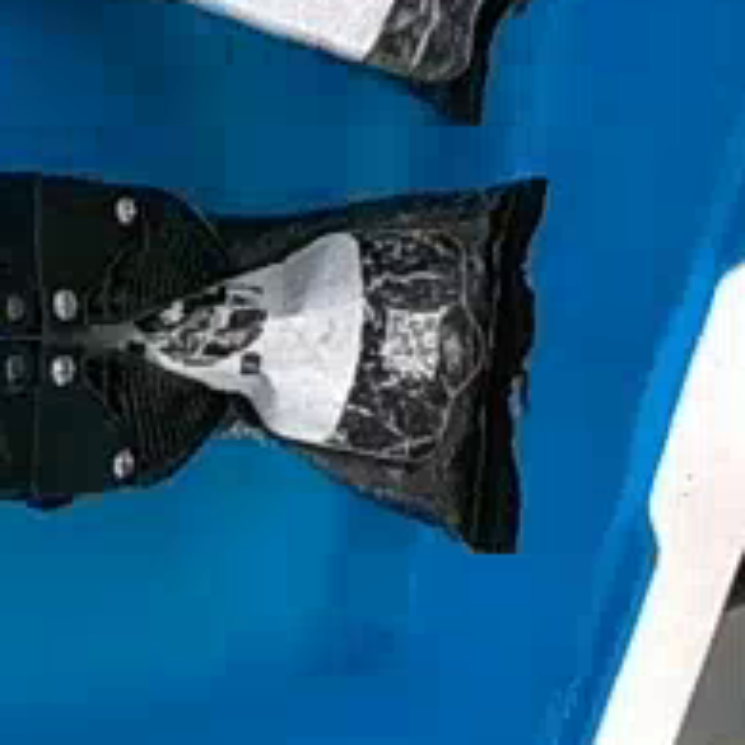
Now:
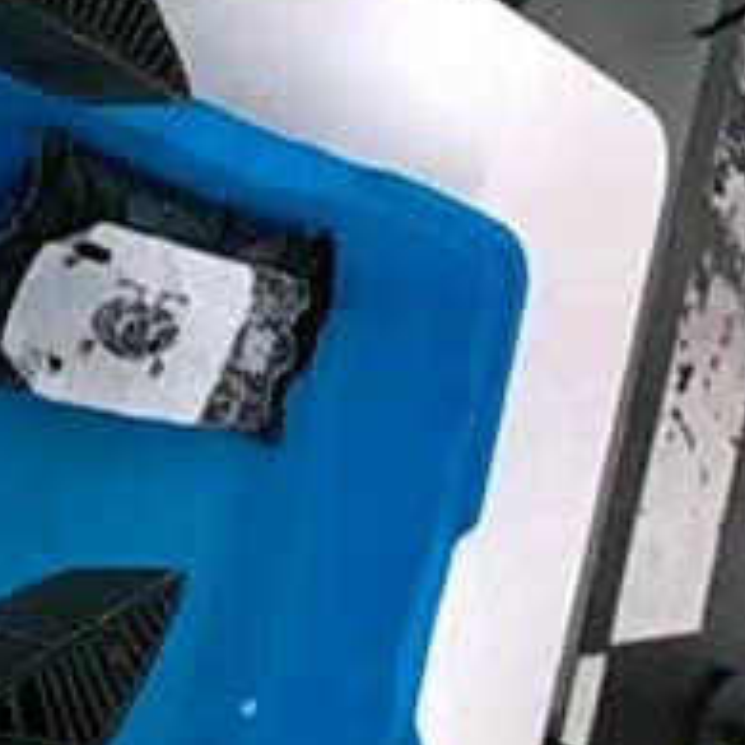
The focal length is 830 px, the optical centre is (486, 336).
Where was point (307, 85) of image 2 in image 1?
out of view
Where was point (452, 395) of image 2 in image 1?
[738, 63]
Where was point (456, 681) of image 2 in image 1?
[667, 464]
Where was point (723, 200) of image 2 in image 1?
out of view
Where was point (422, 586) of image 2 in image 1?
[673, 337]
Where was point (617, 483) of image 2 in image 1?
out of view
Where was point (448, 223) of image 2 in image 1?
out of view
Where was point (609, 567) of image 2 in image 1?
out of view
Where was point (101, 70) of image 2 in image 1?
out of view
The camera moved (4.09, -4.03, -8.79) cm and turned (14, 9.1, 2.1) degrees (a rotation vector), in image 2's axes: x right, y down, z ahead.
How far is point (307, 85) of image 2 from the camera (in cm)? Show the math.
Match in image 1: out of view, so can't triangulate
Estimated depth ≈ 32.4 cm
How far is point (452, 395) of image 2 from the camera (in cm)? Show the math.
Match in image 1: (738, 63)
Lens distortion: small
Without the rotation = (738, 63) rotated by (-14, -9.1, -2.1) degrees = (585, 275)
Disparity in x = 585 - 452 = 133 px
Pixels from centre = 585 - 486 = 99 px
Depth = (focal length * move right - pixels from centre * move ahead) / disparity = (830 * 4.09 - 99 * (-8.79)) / 133 = (3394.7 - (-870.21)) / 133 = 4264.91 / 133 = 32.1 cm
